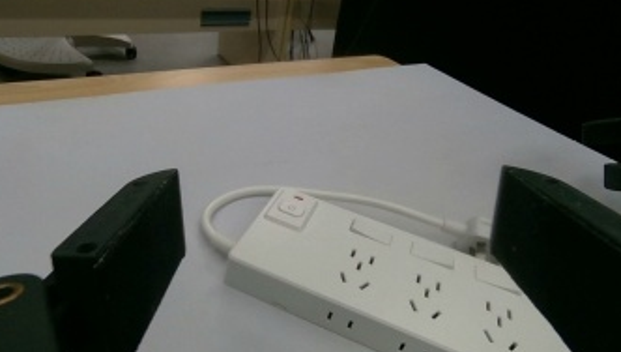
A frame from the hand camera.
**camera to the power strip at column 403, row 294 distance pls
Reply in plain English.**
The z-distance from the camera to the power strip at column 403, row 294 is 250 mm.

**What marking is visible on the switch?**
There is a small red mark on the switch.

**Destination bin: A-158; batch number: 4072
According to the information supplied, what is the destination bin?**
The destination bin is A-158.

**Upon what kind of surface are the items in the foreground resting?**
They are resting on a flat, pale tabletop with a light wood-coloured edge.

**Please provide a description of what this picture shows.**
The picture shows a white power strip with its cord and plug lying on a pale table, between the dark jaws of a gripper.

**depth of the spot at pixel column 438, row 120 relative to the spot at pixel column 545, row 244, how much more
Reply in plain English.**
Seen from the camera, the spot at pixel column 438, row 120 lies further off than the spot at pixel column 545, row 244 by about 443 mm.

